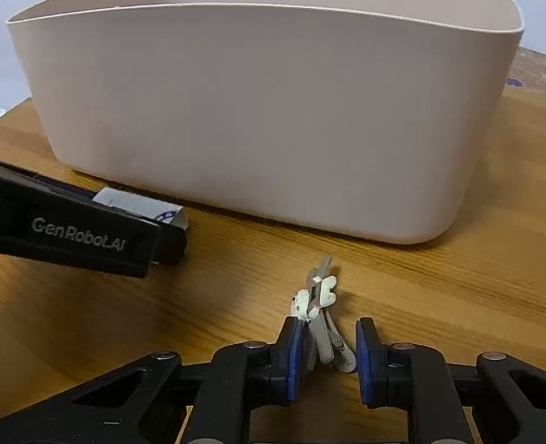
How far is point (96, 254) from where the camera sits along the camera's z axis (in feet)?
0.39

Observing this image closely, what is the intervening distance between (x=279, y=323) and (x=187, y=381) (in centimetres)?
9.2

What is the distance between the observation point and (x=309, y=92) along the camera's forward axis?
150 mm

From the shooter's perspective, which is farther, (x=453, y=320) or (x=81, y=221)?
(x=453, y=320)

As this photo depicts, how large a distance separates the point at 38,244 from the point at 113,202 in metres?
0.12

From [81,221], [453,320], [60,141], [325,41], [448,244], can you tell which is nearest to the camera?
[81,221]

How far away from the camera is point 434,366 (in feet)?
0.27

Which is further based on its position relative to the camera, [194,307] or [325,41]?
[194,307]

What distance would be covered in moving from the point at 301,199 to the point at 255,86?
0.194 feet

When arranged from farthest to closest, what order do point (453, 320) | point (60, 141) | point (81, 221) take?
point (60, 141)
point (453, 320)
point (81, 221)

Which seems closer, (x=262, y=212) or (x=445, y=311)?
(x=445, y=311)

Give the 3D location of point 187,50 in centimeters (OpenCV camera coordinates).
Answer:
(-3.6, -6.9, 15.5)

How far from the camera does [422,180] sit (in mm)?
163

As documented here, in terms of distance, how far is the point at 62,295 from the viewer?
0.642 ft

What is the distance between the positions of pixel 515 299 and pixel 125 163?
22.2 cm

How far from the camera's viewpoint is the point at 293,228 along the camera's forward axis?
0.22 m

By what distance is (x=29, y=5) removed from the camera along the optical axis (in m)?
0.74

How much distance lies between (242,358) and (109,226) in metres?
0.06

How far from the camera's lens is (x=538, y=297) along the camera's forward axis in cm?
17.6

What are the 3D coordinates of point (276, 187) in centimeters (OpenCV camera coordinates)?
(0.2, -1.6, 19.2)

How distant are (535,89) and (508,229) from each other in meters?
0.27

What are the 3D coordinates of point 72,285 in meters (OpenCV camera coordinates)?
(-0.108, 0.032, 0.200)

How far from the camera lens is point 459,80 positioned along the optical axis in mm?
129
